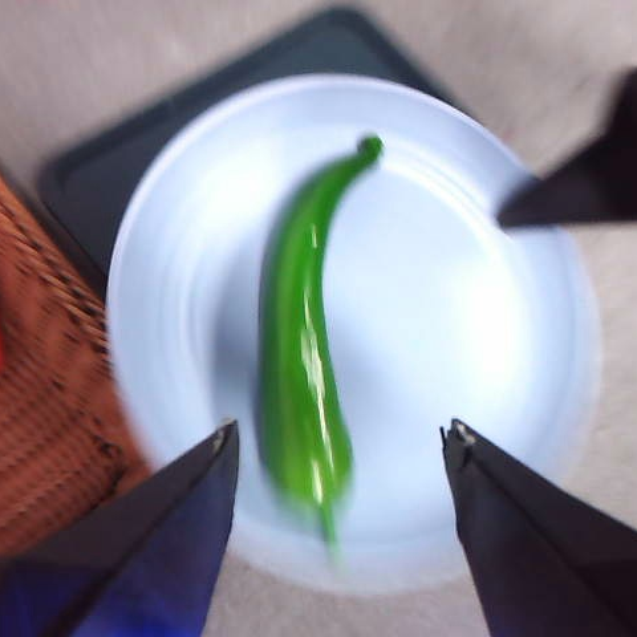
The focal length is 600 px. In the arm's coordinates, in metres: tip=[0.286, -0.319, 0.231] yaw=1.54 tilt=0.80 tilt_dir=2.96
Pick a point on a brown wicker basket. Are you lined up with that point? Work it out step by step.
Brown wicker basket: pixel (17, 450)
Where the gripper would land if lowered straight down: (285, 534)
Offset right in the image ≈ -0.137 m
Offset up in the image ≈ 0.037 m
Image right, in the arm's axes = (cos(yaw), sin(yaw)) = (cos(1.54), sin(1.54)) = (0.031, 1.000)
Image up, in the arm's axes = (-sin(yaw), cos(yaw)) = (-1.000, 0.031)
Move = offset right × image right + offset up × image up = -0.137 × (0.031, 1.000) + 0.037 × (-1.000, 0.031) = (-0.041, -0.136) m
Goal = tip + move = (0.286, -0.319) + (-0.041, -0.136) = (0.245, -0.455) m
Distance to move = √((-0.041)² + (-0.136)²) = 0.142 m
Lined up (within 0.02 m)? 0.142 ≥ 0.02, so no
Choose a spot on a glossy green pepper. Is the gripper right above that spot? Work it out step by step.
Glossy green pepper: pixel (305, 450)
Where the gripper would land if lowered straight down: (285, 534)
Offset right in the image ≈ -0.001 m
Offset up in the image ≈ 0.018 m
Image right, in the arm's axes = (cos(yaw), sin(yaw)) = (cos(1.54), sin(1.54)) = (0.031, 1.000)
Image up, in the arm's axes = (-sin(yaw), cos(yaw)) = (-1.000, 0.031)
Move = offset right × image right + offset up × image up = -0.001 × (0.031, 1.000) + 0.018 × (-1.000, 0.031) = (-0.018, 0.000) m
Goal = tip + move = (0.286, -0.319) + (-0.018, 0.000) = (0.268, -0.319) m
Distance to move = √((-0.018)² + 0.000²) = 0.018 m
Lined up (within 0.02 m)? 0.018 < 0.02, so yes
